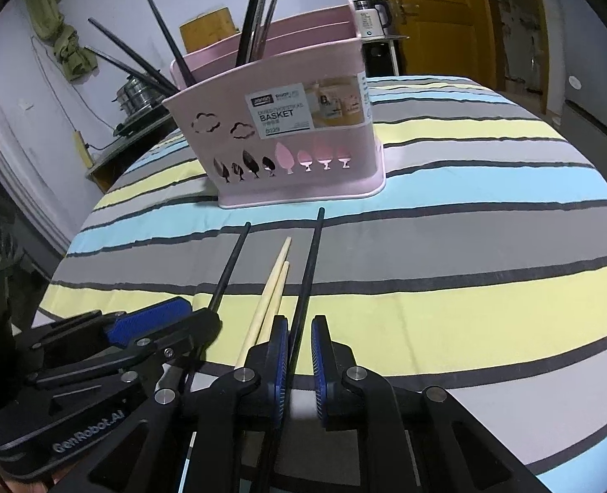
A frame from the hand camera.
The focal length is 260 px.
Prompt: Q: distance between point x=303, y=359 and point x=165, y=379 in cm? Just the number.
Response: 8.7

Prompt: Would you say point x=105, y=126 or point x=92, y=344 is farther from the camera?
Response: point x=105, y=126

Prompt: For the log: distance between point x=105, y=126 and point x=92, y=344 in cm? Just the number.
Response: 178.4

